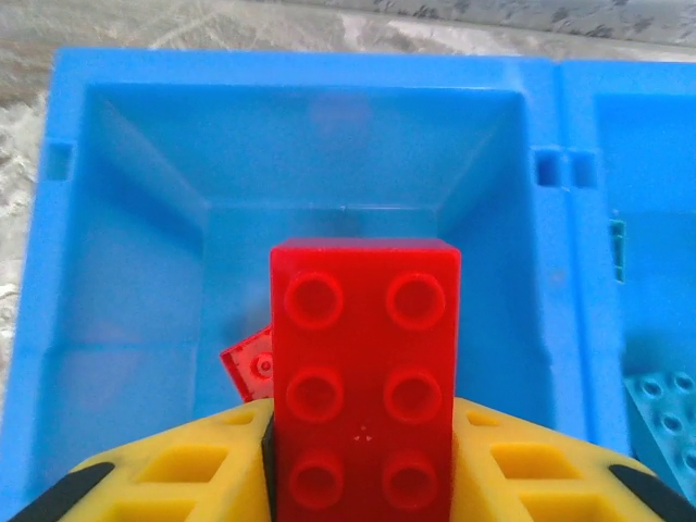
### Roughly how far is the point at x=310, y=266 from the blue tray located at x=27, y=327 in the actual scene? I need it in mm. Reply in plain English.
That's roughly 91 mm.

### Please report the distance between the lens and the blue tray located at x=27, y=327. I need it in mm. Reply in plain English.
The depth is 111 mm.

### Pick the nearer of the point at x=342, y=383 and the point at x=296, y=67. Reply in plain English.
the point at x=342, y=383

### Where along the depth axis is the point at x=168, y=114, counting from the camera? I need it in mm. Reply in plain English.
Its depth is about 137 mm.

